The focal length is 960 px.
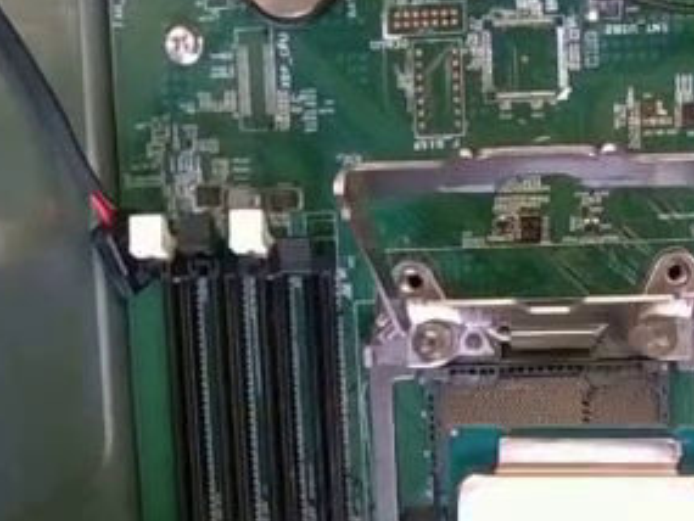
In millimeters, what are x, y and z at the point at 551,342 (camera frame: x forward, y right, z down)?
(195, 42, 17)

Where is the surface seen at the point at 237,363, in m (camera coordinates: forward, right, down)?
(0.211, -0.023, 0.022)

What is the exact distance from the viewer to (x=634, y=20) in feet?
0.635

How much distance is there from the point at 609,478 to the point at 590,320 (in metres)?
0.062

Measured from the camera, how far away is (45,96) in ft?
0.636

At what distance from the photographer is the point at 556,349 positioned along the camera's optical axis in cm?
19.5

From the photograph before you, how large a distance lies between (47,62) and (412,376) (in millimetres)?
96

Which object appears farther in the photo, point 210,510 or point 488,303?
point 210,510

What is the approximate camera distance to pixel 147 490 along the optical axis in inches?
8.73

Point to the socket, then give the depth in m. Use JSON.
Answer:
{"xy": [549, 395], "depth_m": 0.196}

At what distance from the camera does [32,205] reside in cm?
19.3

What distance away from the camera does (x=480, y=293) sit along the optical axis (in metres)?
0.204

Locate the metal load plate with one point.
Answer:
(619, 174)

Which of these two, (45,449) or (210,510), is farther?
(210,510)

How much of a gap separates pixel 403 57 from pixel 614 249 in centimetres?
6.1

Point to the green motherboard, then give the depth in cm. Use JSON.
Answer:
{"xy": [515, 49], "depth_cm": 20.0}

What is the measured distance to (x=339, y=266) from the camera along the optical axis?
0.210 m

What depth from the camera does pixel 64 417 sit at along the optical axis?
201 millimetres
